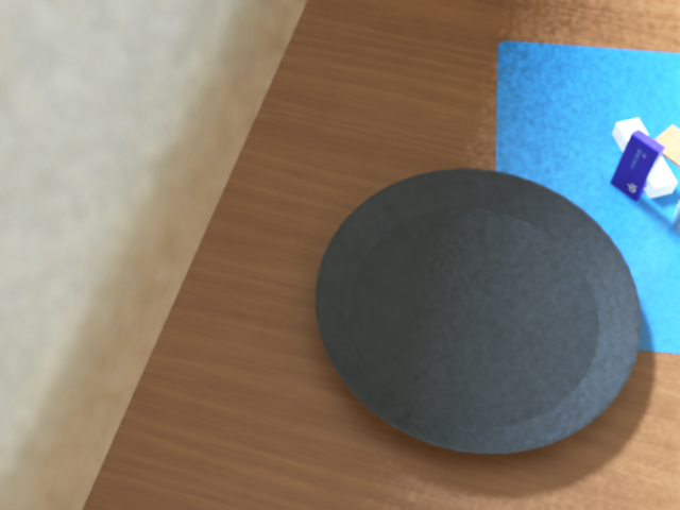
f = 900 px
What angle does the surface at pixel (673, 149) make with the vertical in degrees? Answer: 90
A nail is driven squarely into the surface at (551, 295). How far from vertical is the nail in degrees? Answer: 0
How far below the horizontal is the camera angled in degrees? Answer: 58
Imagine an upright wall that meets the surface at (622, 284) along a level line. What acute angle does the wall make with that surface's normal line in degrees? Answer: 40
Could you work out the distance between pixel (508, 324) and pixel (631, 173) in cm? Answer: 18.6
